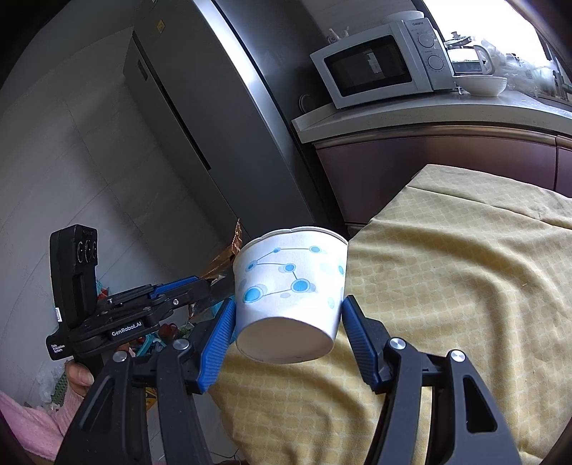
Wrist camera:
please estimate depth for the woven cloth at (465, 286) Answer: 0.141 m
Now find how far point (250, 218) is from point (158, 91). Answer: 0.828 m
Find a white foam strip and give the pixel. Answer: I can't spot any white foam strip.
